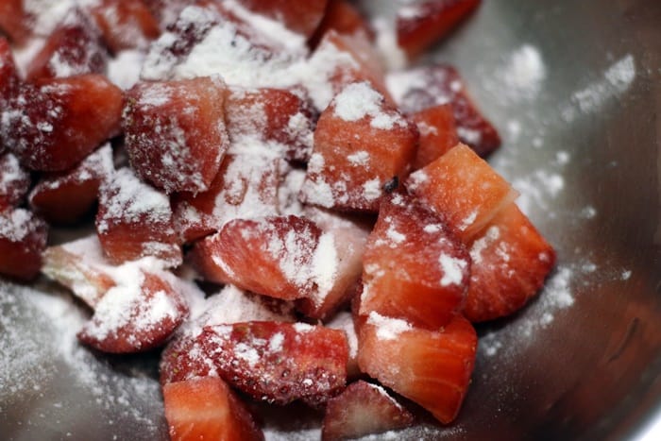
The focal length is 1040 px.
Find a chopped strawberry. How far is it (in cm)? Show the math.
Location: (279, 359)
Endpoints: (203, 346), (345, 370)
Span in pixels = sqrt((345 - 203)**2 + (370 - 346)**2) = 144 px
Real span ~ 2.5 cm
Depth = focal length * real span / span in pixels = 1040 * 2.5 / 144 = 18.1 cm
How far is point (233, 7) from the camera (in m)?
0.217
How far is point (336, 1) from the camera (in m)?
0.229
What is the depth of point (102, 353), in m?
0.198
